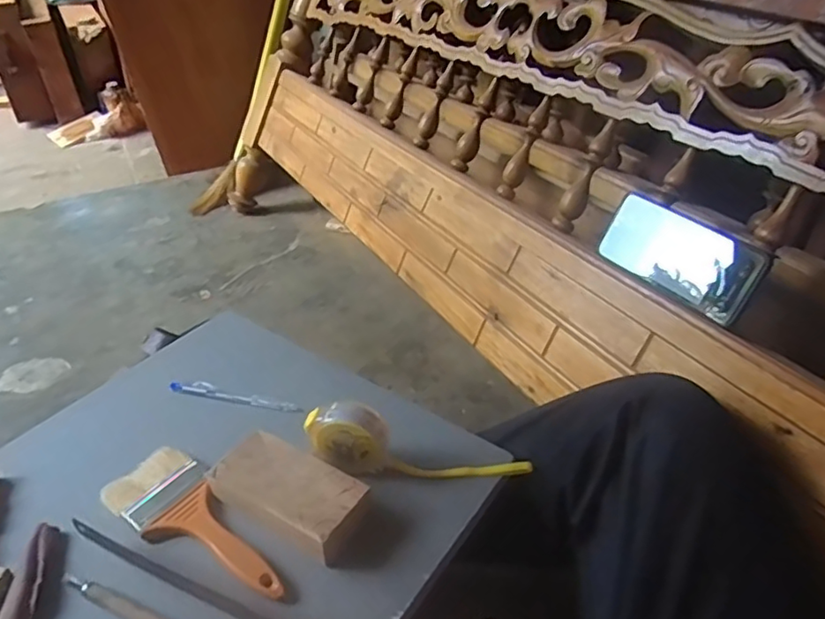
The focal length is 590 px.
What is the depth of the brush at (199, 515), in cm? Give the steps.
Opposite edges: (131, 471), (285, 596)
Real size across the view ≈ 16.0 cm
Size in the image = √((285 - 131)² + (596 - 471)²) = 198 px
Distance = focal length × real size / size in the image = 590 × 16.0 / 198 = 47.7 cm
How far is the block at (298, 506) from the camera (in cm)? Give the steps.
Opposite edges: (227, 453), (353, 530)
Real size across the view ≈ 12.1 cm
Size in the image = √((353 - 227)² + (530 - 453)²) = 148 px
Distance = focal length × real size / size in the image = 590 × 12.1 / 148 = 48.2 cm
